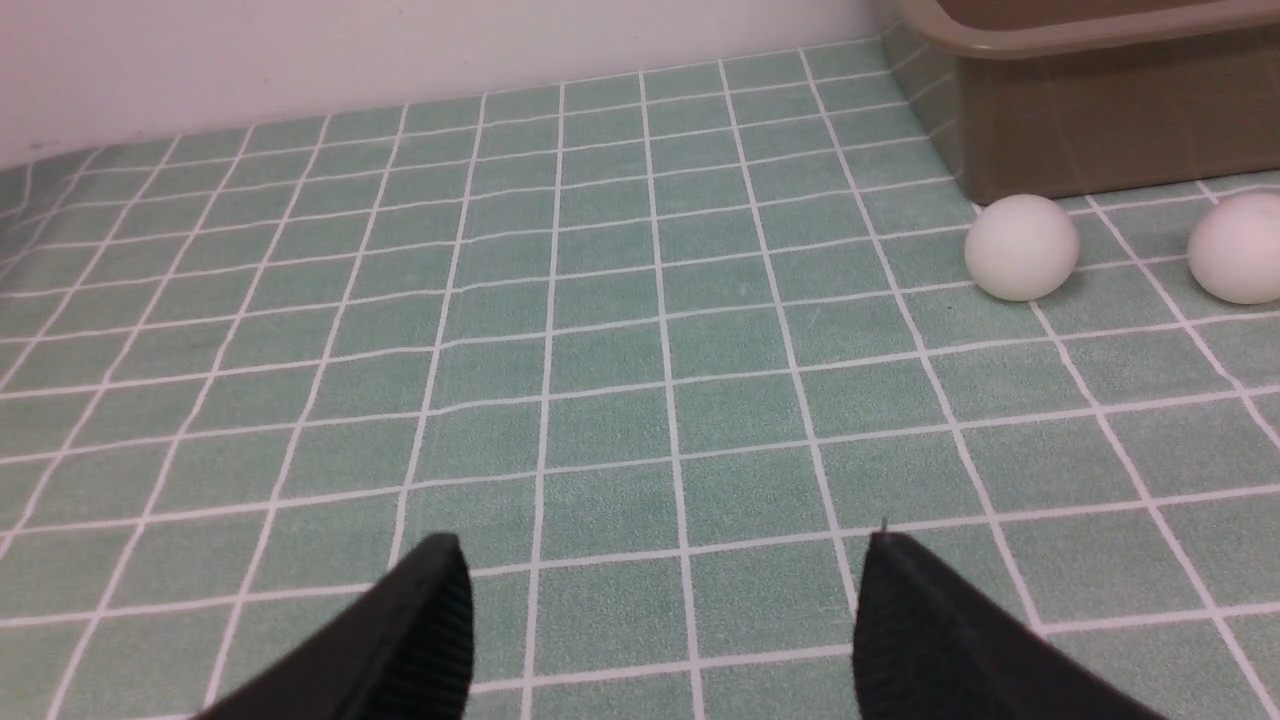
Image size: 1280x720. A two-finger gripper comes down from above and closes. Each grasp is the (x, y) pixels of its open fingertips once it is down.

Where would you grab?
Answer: [[929, 284], [1103, 265]]

